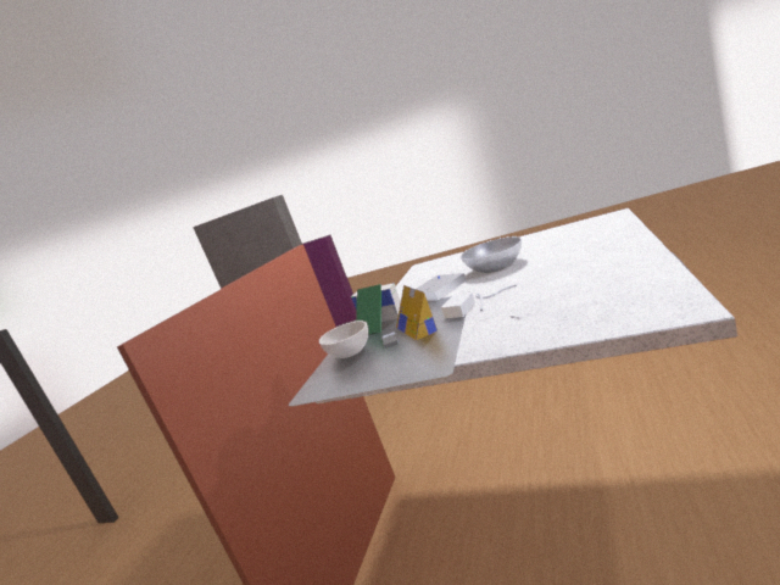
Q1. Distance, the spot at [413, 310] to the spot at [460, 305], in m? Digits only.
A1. 0.090

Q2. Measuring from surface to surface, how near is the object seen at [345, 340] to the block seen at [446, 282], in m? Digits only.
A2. 0.197

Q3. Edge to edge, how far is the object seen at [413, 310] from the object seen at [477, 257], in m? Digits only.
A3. 0.213

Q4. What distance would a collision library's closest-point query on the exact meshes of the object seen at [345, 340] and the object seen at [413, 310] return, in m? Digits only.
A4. 0.068

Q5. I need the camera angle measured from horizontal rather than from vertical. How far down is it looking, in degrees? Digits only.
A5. 14

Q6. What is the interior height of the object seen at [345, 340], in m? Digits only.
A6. 0.041

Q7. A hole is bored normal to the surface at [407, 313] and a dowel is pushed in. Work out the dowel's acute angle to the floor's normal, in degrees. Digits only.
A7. 60

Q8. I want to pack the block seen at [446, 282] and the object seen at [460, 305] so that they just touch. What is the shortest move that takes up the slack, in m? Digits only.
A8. 0.086

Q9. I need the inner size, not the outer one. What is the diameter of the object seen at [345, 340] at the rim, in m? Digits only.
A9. 0.096

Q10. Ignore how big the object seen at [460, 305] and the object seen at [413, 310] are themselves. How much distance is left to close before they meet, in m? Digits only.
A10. 0.036

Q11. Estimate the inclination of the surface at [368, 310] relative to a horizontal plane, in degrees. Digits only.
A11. 49

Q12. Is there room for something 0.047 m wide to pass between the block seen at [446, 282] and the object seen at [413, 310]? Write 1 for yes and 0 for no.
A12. 1

